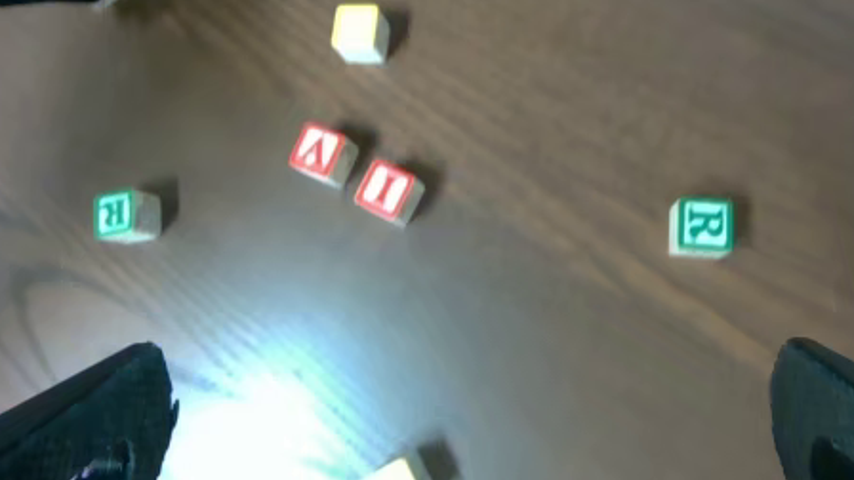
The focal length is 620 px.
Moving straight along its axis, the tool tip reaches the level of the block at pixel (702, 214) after 23.7 cm.
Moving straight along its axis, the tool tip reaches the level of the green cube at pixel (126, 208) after 29.2 cm.
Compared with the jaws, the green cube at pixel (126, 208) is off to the left.
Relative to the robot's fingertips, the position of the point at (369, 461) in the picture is lower.
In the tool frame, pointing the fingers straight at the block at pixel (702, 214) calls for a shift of 13.5 cm right and 10.0 cm down.
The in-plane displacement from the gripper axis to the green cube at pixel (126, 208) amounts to 22.8 cm left and 12.8 cm down.
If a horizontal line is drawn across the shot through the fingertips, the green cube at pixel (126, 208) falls above it.
